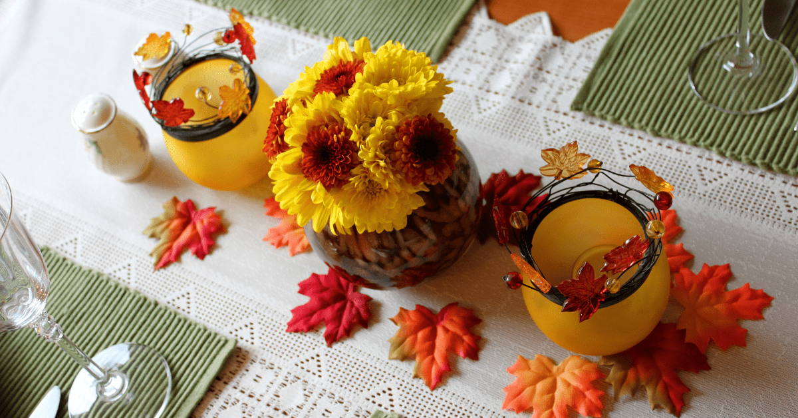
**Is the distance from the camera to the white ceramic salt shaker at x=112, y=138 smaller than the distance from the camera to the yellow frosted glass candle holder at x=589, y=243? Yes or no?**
no

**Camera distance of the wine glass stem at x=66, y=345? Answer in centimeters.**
50.7 cm

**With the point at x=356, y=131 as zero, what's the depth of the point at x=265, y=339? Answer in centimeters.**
13.5 cm

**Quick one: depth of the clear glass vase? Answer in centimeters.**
49.1 cm

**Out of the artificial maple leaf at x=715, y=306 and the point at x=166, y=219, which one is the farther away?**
the point at x=166, y=219

